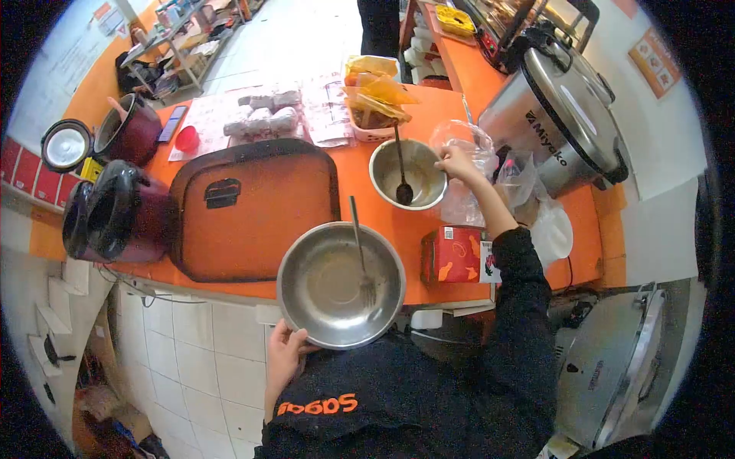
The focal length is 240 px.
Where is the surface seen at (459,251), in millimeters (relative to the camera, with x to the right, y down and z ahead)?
(209, 45, 435)

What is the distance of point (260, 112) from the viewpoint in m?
0.518

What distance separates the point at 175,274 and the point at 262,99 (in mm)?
515

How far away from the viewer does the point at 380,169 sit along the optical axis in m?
0.515

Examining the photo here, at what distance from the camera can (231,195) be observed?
1.379ft

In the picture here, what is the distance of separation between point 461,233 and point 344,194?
11.77 inches

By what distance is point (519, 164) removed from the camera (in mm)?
434

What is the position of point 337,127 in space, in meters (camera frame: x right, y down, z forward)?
(-0.046, -0.274, 0.601)

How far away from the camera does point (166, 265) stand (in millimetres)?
464

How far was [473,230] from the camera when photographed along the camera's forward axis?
17.59 inches

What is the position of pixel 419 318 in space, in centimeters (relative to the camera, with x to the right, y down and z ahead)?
(15.4, 21.3, 51.4)

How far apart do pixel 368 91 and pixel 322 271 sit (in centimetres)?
39.5

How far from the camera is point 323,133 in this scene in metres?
0.595

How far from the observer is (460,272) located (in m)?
0.427

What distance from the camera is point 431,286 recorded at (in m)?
0.505
